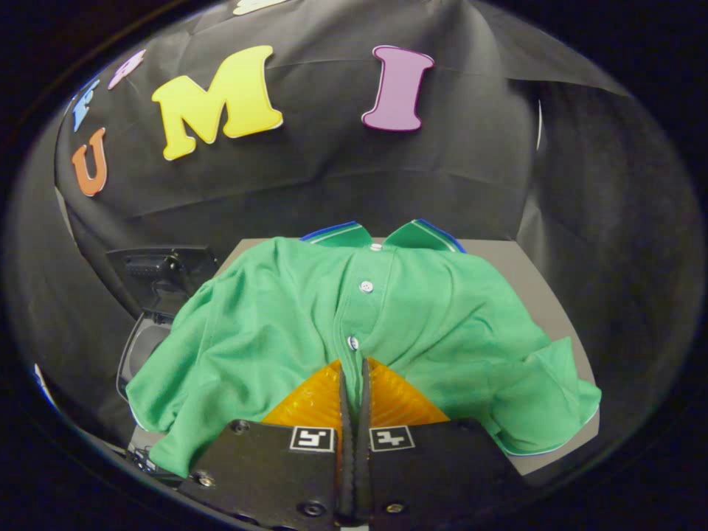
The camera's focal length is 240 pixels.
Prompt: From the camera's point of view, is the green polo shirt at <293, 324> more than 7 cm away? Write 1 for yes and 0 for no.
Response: 1

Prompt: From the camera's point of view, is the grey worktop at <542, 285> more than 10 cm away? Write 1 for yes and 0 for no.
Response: 1

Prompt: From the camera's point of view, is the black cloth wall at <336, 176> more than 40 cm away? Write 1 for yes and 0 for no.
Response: 1

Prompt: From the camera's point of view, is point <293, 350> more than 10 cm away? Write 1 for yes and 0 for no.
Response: 1

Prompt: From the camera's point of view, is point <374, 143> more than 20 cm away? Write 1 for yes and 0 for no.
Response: 1

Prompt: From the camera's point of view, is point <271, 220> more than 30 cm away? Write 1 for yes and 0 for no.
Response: 1

